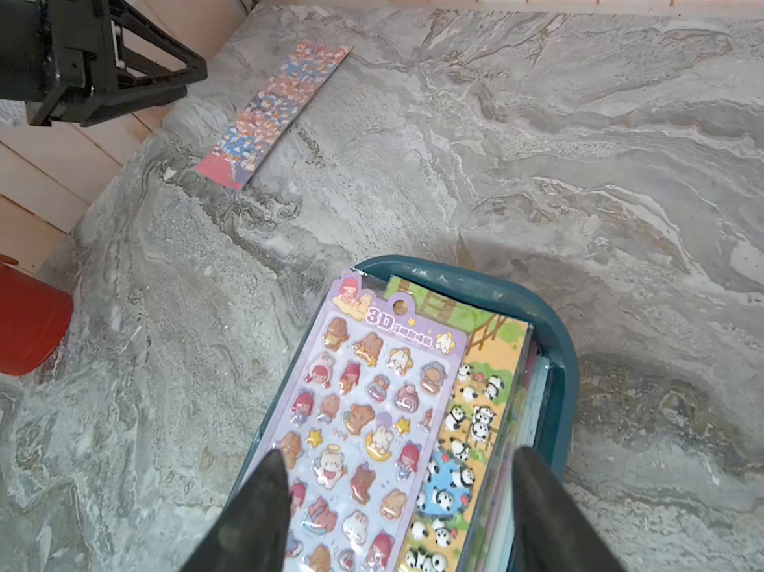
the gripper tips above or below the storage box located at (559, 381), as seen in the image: Below.
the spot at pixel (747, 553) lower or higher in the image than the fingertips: Lower.
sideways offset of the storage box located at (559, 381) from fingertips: Right: 0.085 m.
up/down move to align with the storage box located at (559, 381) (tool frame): Down: 0.090 m.
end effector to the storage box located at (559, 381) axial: 0.116 m.
